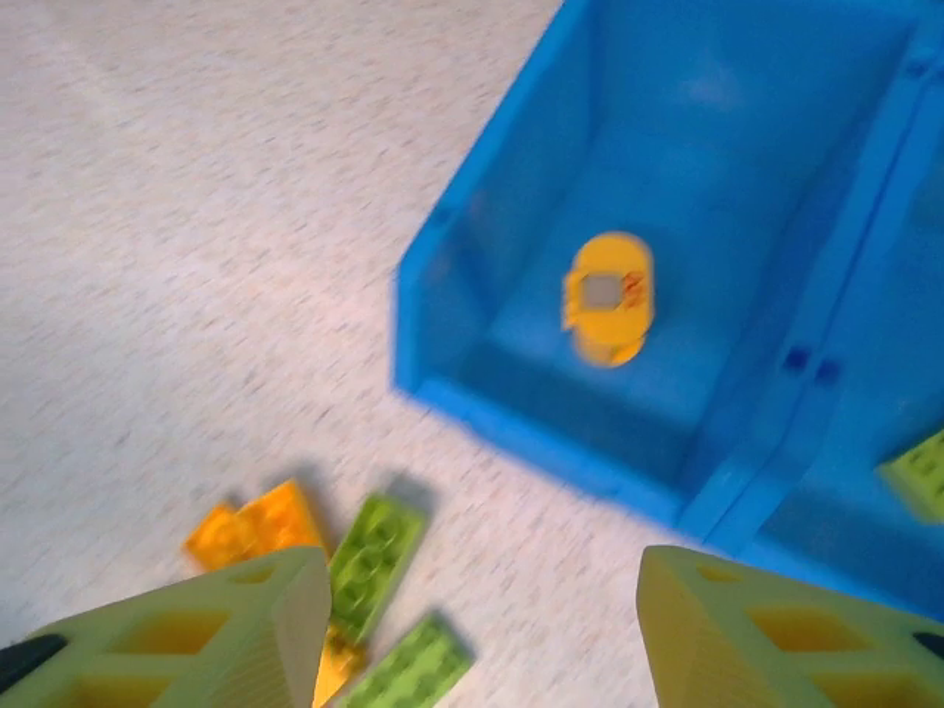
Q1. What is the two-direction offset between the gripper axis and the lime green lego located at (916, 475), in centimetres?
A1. Shift 20.2 centimetres to the right and 9.2 centimetres down.

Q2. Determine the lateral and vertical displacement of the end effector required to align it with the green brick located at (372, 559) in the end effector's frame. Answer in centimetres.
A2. To line the gripper up with the green brick located at (372, 559) in its own frame, it should move 5.3 centimetres to the left and 14.4 centimetres down.

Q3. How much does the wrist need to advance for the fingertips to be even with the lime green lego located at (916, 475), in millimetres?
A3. Something like 145 millimetres.

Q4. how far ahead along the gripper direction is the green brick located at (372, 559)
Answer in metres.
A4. Looks like 0.145 metres.

